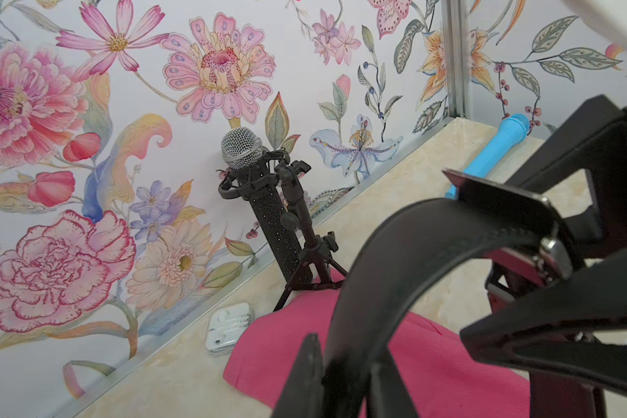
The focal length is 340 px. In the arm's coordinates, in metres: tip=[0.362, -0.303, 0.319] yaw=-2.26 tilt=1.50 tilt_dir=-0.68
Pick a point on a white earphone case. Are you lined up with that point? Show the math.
White earphone case: at (229, 326)
Where the gripper would land if lowered vertically: (345, 353)
Error right in the image ≈ -0.221 m
Error up in the image ≈ 0.232 m
Image right, in the arm's axes = (cos(yaw), sin(yaw)) = (cos(-2.26), sin(-2.26)) = (-0.636, -0.772)
Image up, in the arm's axes = (-sin(yaw), cos(yaw)) = (0.772, -0.636)
Move = error right · image right + error up · image up = -0.221 · (-0.636, -0.772) + 0.232 · (0.772, -0.636) = (0.320, 0.023) m
Target = tip + move = (0.362, -0.303) + (0.320, 0.023) = (0.682, -0.280) m
Distance to move = √(0.320² + 0.023²) = 0.321 m
Lined up (within 0.02 m)? 0.321 ≥ 0.02, so no
